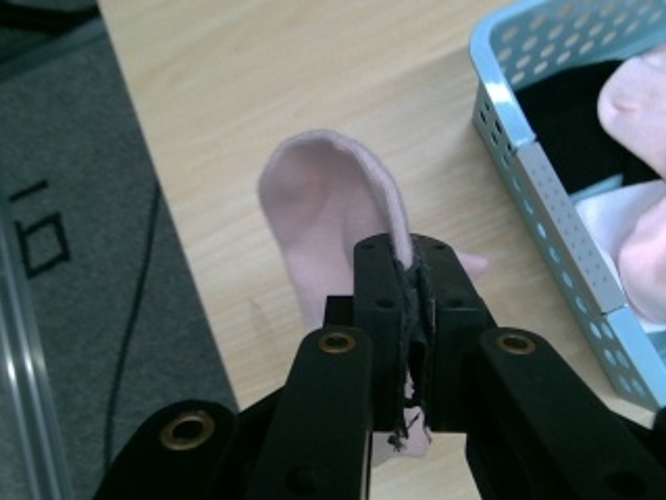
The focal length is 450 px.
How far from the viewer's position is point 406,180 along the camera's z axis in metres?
0.29

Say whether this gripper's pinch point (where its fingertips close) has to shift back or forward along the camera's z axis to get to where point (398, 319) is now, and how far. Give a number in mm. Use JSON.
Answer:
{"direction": "back", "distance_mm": 31}

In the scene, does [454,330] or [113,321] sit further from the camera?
[113,321]

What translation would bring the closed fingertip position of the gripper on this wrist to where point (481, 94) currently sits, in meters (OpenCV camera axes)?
(0.065, -0.093, 0.130)

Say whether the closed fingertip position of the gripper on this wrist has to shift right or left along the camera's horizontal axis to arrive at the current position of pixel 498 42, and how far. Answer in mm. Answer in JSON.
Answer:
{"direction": "right", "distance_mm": 67}

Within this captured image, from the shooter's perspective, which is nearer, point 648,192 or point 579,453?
point 579,453

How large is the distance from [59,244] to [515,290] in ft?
3.56

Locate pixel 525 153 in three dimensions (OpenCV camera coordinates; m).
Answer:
(0.085, -0.043, 0.194)

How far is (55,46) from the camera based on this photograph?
117.3cm

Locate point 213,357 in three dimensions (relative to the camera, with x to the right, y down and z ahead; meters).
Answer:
(-0.245, 0.222, 0.949)

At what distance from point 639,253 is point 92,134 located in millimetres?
1174

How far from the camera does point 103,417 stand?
3.183 feet

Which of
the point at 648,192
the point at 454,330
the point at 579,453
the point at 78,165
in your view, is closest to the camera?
the point at 579,453

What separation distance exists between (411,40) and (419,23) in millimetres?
14

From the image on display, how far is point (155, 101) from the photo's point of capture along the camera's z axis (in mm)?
330

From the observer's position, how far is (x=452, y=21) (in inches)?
11.90

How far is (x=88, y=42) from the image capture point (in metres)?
1.16

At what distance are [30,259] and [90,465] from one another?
0.48 metres

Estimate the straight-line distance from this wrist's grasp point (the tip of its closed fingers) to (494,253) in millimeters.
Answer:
177

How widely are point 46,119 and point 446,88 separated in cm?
116.4

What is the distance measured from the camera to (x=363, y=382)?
64 millimetres

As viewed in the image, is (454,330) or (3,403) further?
(3,403)

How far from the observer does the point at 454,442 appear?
0.26 metres

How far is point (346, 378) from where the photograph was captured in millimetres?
65

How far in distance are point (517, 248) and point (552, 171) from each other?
86 mm

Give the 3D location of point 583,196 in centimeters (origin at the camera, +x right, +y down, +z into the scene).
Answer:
(15.1, -3.2, 26.2)

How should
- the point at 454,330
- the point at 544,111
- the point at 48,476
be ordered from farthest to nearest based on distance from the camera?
the point at 48,476, the point at 544,111, the point at 454,330
